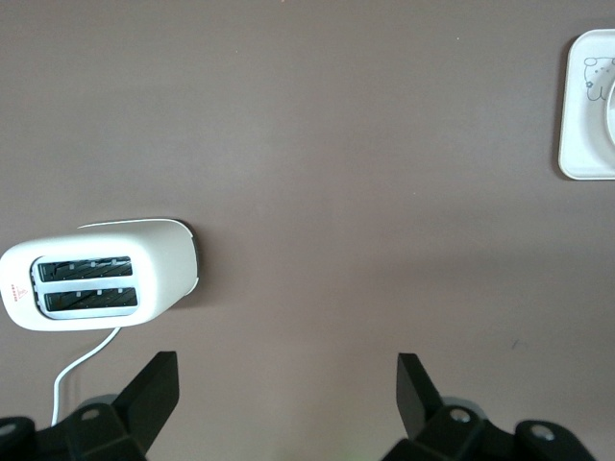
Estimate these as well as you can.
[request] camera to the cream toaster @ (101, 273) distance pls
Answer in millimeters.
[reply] approximately 504 millimeters
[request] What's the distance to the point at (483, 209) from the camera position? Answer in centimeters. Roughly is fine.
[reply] approximately 61 centimeters
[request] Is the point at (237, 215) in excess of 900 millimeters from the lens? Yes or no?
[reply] no
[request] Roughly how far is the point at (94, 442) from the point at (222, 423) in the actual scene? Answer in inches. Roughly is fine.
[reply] approximately 26 inches
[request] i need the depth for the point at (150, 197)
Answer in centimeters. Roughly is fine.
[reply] approximately 62 centimeters
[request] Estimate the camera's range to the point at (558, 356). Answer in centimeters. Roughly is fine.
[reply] approximately 64 centimeters
